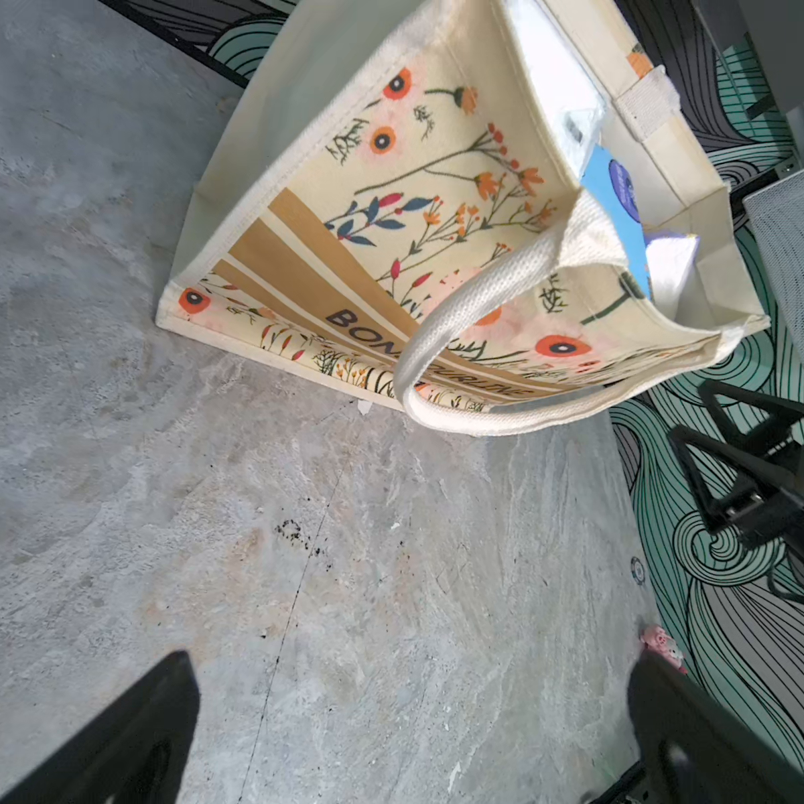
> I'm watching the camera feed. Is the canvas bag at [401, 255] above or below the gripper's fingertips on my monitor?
above
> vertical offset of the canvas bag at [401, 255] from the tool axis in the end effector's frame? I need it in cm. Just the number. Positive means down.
-4.7
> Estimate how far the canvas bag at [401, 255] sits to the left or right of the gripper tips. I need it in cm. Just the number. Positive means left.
0.6
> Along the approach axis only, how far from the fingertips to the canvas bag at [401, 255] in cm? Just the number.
19.8
